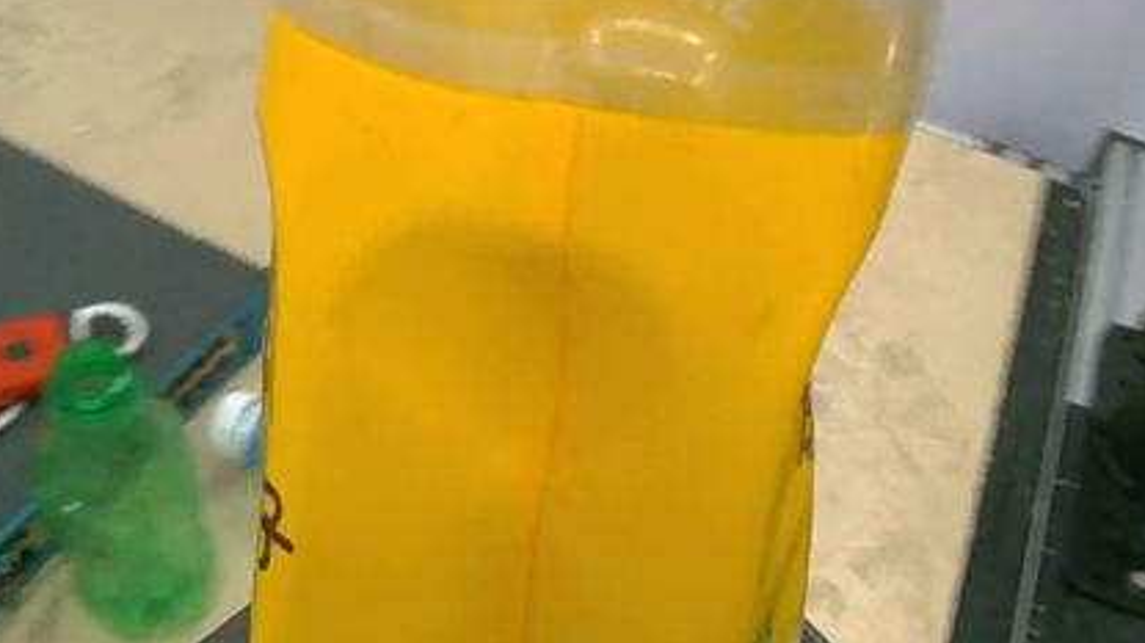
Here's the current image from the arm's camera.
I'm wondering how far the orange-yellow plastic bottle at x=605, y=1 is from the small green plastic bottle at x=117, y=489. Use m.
About 0.412 m.
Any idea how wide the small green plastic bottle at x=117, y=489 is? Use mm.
About 58 mm.
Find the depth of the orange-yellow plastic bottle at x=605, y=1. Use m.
About 0.067 m.
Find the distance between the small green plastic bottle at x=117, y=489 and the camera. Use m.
About 0.435 m.
